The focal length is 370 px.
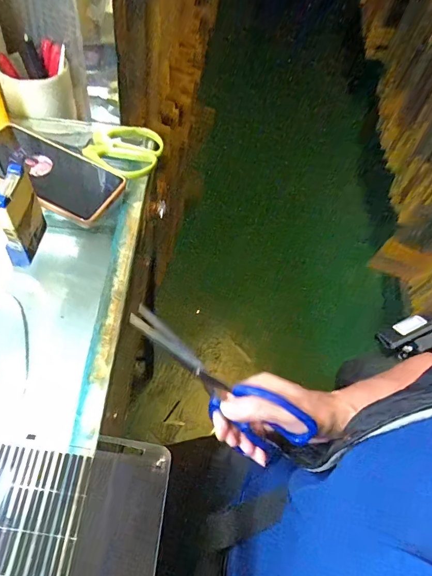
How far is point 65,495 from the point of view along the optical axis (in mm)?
231

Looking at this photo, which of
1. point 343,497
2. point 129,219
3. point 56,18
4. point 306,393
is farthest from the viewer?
point 56,18

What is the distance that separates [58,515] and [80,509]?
15mm

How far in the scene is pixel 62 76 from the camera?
457 mm

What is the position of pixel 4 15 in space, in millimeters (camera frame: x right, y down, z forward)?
(-263, -317, 482)

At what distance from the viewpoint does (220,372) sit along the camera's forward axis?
3.616ft

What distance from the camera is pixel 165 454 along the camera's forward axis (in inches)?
10.35

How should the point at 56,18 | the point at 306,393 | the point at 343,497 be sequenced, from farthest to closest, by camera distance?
1. the point at 56,18
2. the point at 306,393
3. the point at 343,497

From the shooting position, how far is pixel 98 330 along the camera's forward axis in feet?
1.04

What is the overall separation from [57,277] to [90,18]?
0.29 m

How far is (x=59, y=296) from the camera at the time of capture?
50.3 cm

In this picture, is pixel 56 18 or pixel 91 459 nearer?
pixel 91 459

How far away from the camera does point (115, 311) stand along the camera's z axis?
13.04 inches

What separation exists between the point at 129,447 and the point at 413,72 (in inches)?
60.22

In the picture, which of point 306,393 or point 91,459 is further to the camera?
point 306,393

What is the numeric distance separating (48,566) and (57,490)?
0.159 feet

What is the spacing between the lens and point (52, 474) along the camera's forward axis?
0.24m

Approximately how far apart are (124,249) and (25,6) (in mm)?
328

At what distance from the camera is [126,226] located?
1.273ft

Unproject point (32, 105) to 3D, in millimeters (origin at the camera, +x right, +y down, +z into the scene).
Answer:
(-224, -206, 457)

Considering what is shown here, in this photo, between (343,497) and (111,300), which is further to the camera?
(111,300)

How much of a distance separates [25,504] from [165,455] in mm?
107

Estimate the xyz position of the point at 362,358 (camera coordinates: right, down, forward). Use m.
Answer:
(0.408, 0.227, 1.119)
